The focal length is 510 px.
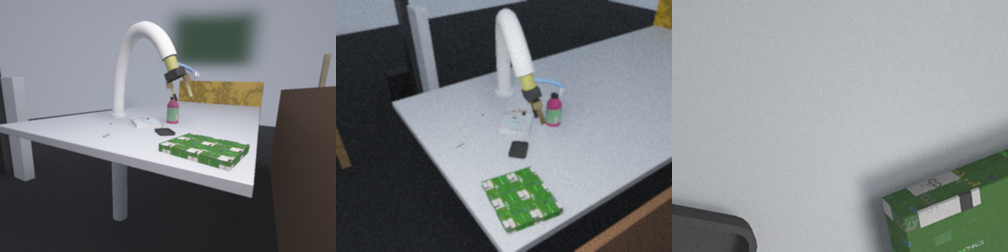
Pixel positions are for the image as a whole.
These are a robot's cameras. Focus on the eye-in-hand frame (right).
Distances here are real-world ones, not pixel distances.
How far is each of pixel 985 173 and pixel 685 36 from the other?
16.1cm

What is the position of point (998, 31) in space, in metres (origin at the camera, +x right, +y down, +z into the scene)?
(0.078, -0.047, 0.258)

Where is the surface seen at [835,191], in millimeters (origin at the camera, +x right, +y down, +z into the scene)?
(-3, 33, 254)

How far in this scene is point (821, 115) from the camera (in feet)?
0.781

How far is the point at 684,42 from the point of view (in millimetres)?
206

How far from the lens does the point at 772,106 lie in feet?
0.748

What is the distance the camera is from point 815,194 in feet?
0.822

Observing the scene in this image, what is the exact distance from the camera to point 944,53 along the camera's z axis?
25.1 centimetres

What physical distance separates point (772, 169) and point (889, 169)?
6.2cm

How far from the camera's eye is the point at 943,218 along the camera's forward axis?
252 millimetres

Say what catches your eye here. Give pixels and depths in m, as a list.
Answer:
- box (992, 239): 0.268 m

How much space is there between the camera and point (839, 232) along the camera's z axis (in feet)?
0.861

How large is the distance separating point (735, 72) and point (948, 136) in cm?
11.7

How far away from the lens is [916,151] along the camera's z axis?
0.864 feet
